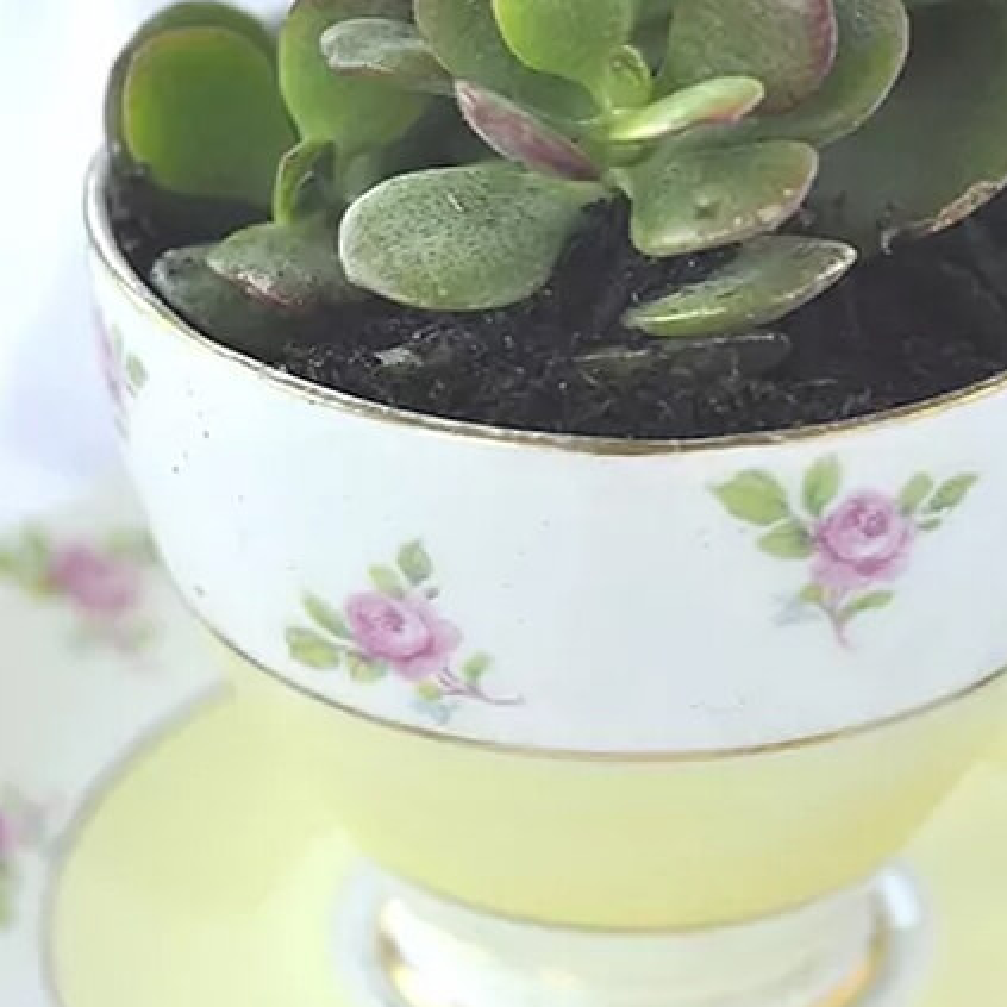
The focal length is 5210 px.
**Distance, the teacup rim at pixel <655, 446> to the white teacup at pixel <689, 629>?**
1.8 cm

**From where this photo was taken, how far away is the teacup pedestal foot at pixel <636, 986>?**
45.4 cm

**Report the depth value at the white teacup at pixel <689, 629>.**
41.5 cm

**Estimate the camera's range to the teacup rim at pixel <655, 446>.**
40.4 cm

**How far from the camera would you say pixel <960, 310> is?**
43.2 cm

**Give the depth of pixel <101, 639> relative to the camera.**
50.1 cm

**What depth would a depth sensor at the camera report for pixel <539, 579>?**
41.1 cm

**How far from the camera would you say pixel <746, 153> is?**
40.2 cm

